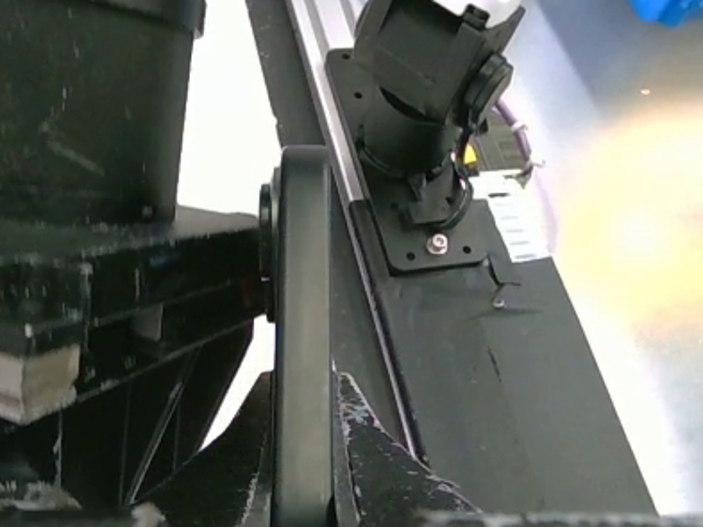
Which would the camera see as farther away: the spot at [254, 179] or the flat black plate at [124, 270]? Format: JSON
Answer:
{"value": "spot at [254, 179]"}
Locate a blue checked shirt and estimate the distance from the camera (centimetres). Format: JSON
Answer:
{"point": null, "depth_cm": null}
